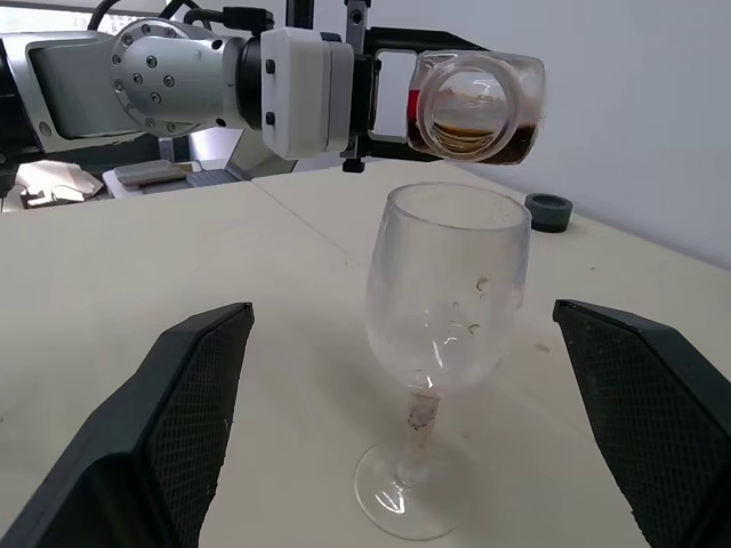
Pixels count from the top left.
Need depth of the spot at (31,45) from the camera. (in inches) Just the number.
8.7
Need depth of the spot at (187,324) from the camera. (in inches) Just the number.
3.1
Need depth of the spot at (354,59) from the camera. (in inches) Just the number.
7.9
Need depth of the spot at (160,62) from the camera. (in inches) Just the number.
9.0
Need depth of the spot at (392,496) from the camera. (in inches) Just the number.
10.0
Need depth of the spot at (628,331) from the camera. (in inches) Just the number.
3.0
